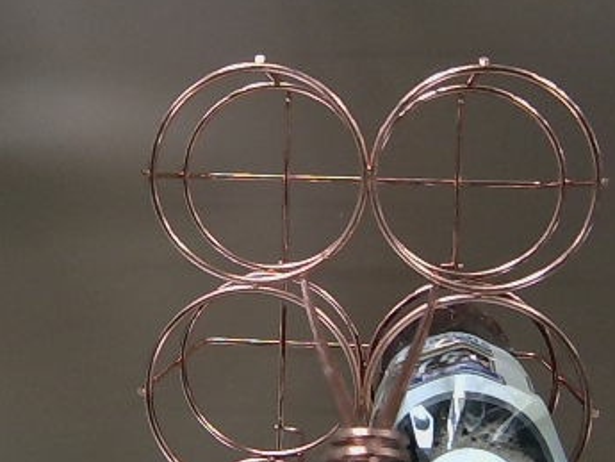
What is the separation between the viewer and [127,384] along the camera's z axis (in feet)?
1.75

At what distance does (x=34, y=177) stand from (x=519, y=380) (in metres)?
0.35

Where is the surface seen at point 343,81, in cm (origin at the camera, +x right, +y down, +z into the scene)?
(2.3, -9.5, 52.6)

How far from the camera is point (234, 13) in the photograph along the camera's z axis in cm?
52.8

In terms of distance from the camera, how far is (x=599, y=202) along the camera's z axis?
51.9cm

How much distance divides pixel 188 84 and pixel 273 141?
6.6cm

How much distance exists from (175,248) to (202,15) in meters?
0.15

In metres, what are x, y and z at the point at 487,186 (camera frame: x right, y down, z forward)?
(0.112, -0.028, 0.522)

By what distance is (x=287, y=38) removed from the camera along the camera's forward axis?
52.7 cm

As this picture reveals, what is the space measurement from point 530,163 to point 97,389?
31.1 cm

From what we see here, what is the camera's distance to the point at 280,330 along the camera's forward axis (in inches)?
20.72

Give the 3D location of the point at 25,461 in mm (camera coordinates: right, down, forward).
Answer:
(-183, 150, 536)

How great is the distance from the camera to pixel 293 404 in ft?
1.73

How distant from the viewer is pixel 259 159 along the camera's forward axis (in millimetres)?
528

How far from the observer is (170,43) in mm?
530

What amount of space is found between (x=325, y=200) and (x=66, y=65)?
190 mm

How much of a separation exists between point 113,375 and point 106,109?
0.17m

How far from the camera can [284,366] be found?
0.53 meters
